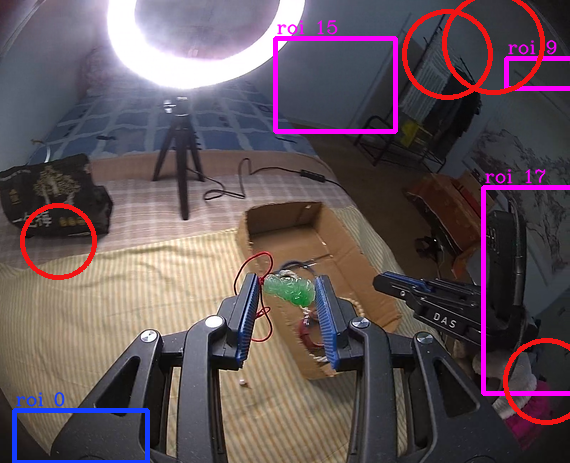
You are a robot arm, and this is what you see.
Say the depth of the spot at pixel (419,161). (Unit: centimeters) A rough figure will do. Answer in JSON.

{"estimate_cm": 263}

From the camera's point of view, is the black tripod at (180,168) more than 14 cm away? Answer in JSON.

{"estimate": true}

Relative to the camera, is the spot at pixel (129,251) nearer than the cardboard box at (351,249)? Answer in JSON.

{"estimate": true}

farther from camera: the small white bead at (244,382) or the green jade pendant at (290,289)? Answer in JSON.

{"estimate": "small white bead"}

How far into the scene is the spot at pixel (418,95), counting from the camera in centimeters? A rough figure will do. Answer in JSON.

{"estimate_cm": 144}

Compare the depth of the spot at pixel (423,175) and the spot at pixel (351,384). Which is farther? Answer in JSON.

{"estimate": "spot at pixel (423,175)"}

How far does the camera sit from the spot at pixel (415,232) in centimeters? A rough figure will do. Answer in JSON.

{"estimate_cm": 129}

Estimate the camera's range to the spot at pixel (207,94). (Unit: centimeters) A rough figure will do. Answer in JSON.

{"estimate_cm": 84}

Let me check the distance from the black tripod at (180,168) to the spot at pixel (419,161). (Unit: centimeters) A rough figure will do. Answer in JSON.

{"estimate_cm": 322}

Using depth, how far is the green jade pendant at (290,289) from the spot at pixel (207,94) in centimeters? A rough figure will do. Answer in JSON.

{"estimate_cm": 103}

